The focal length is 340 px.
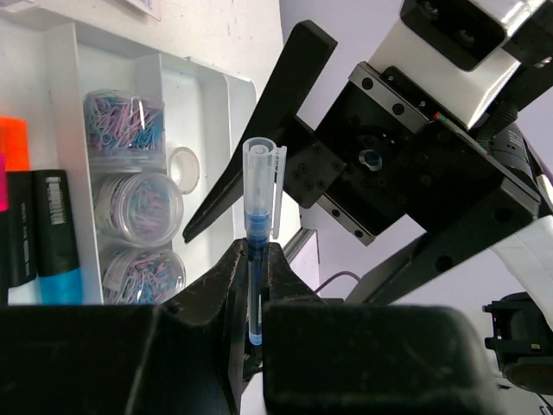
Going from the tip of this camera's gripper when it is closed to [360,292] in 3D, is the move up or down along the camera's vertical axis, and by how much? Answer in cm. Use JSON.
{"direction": "down", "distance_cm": 2.7}

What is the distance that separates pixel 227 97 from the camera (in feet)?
1.264

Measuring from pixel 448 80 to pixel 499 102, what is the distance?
7.8cm

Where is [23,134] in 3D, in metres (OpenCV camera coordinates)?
(-0.156, -0.048, 0.212)

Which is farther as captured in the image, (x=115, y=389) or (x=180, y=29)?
(x=180, y=29)

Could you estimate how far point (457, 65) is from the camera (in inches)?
5.68

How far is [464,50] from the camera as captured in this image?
5.40 inches

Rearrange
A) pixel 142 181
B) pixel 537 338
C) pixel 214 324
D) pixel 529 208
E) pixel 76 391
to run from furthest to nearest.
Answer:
pixel 537 338
pixel 142 181
pixel 529 208
pixel 214 324
pixel 76 391

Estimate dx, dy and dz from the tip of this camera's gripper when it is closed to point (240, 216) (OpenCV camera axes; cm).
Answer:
(-3.6, -0.9, 33.0)

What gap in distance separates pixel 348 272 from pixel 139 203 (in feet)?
2.138

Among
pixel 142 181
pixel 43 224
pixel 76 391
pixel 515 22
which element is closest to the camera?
pixel 76 391

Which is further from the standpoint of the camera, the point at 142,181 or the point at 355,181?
the point at 142,181

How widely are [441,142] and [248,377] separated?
0.506m

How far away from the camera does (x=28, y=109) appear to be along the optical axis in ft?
0.744

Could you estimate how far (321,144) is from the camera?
0.193 meters

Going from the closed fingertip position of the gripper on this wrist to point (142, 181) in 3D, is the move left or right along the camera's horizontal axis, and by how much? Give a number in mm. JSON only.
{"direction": "left", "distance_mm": 93}

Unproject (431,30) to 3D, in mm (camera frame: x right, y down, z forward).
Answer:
(67, -74, 139)

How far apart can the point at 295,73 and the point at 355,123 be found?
4.8 cm

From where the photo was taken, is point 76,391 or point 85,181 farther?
point 85,181

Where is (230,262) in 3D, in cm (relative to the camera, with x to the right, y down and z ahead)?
(-1.3, 1.7, 11.2)

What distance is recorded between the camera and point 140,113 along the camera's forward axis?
0.831 feet

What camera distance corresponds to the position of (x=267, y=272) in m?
0.102

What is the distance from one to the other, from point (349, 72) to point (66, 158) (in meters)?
0.552

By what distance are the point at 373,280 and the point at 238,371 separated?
107mm

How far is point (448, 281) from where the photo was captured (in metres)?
0.685

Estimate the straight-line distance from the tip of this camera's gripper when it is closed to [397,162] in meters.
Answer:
0.085

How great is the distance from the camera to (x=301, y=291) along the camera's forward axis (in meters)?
0.087
